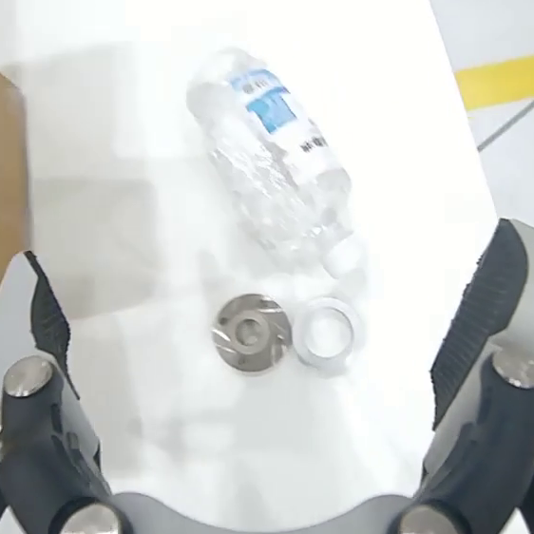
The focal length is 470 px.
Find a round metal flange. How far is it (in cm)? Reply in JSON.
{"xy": [252, 332], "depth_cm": 33.0}
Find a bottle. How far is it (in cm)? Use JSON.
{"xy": [290, 188], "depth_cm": 32.9}
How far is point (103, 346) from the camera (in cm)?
34.9
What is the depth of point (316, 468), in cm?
31.9
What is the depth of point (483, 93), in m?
0.996
